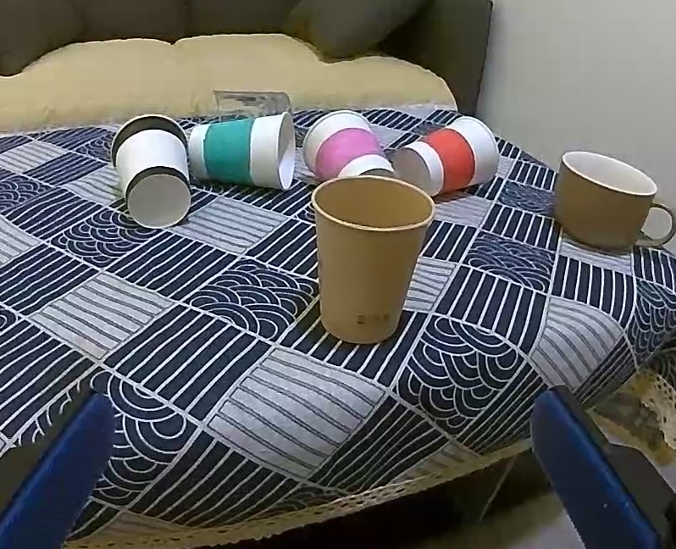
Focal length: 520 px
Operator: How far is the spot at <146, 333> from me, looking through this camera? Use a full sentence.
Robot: The camera depth at the spot at <146, 333> is 31.0 cm.
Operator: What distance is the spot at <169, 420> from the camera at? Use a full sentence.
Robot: The distance between the lens and the spot at <169, 420> is 26.1 cm.
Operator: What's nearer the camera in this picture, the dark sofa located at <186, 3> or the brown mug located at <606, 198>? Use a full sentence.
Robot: Of the dark sofa located at <186, 3> and the brown mug located at <606, 198>, the camera is closer to the brown mug.
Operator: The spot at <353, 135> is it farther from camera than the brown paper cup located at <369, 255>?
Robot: yep
